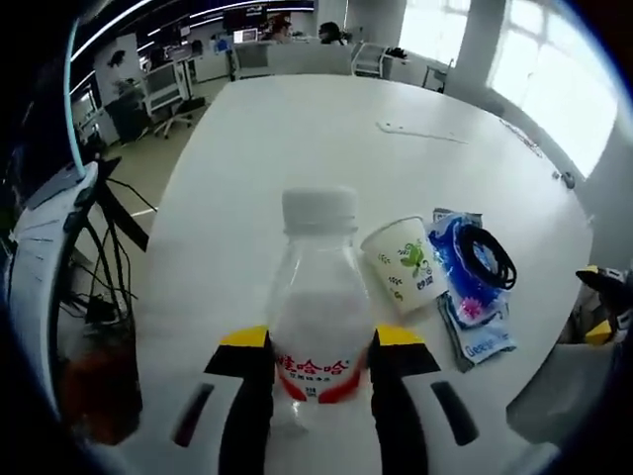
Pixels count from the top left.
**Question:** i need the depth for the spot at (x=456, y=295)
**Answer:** Around 19.5 centimetres

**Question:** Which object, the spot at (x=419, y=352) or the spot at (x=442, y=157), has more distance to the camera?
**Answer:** The spot at (x=442, y=157)

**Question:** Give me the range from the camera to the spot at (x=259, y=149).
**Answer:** Around 34.8 centimetres

